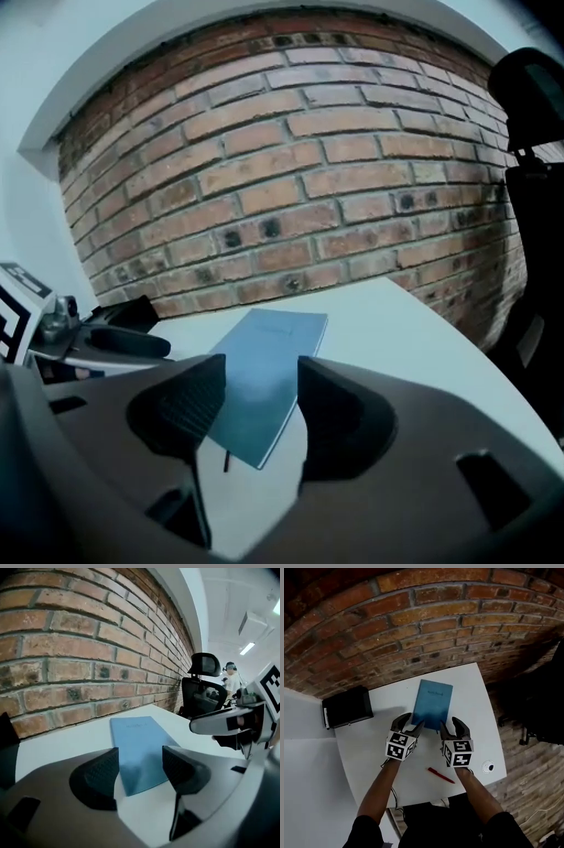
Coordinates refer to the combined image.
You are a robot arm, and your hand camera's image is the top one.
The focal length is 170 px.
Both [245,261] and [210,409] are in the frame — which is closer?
[210,409]

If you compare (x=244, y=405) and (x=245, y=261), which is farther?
(x=245, y=261)

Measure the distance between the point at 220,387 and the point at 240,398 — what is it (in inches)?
3.61

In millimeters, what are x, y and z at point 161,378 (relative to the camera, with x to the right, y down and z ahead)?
(-46, 39, 50)

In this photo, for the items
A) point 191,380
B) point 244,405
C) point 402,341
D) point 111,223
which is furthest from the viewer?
point 111,223

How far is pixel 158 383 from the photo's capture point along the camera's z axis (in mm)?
47

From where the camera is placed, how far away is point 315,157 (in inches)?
10.15

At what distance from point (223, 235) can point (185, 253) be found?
96 mm

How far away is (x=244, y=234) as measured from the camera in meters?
0.304

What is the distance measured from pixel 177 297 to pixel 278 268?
0.246 meters

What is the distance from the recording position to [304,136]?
9.57 inches

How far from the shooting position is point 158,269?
319 millimetres

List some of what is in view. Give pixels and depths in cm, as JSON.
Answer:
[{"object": "notebook", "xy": [269, 369], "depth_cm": 19.3}]

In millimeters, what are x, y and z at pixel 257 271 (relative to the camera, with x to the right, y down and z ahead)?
(-50, -21, 332)

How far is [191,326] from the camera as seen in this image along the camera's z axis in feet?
1.044

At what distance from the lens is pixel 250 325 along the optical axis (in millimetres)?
285

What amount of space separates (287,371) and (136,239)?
16.03 inches

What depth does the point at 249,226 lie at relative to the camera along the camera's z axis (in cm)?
29.9
